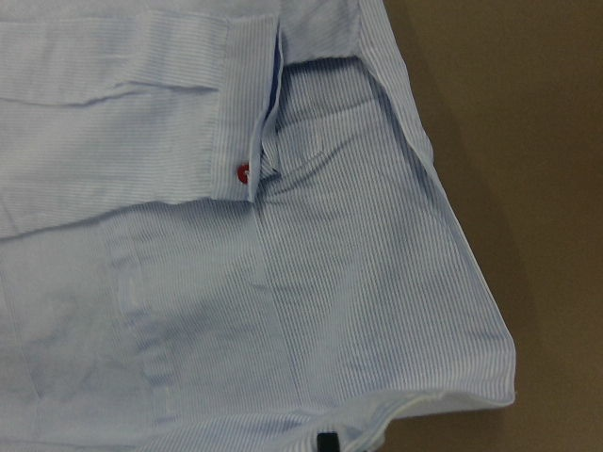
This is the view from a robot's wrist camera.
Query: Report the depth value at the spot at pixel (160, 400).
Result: 34.1 cm.
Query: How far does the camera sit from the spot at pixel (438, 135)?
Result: I'd estimate 26.1 cm.
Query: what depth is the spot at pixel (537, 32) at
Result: The depth is 23.8 cm.
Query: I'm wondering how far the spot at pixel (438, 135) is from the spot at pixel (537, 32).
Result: Best guess: 7.4 cm.
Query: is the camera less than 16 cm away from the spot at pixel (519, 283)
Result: nope
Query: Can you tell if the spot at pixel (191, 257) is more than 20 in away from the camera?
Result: nope
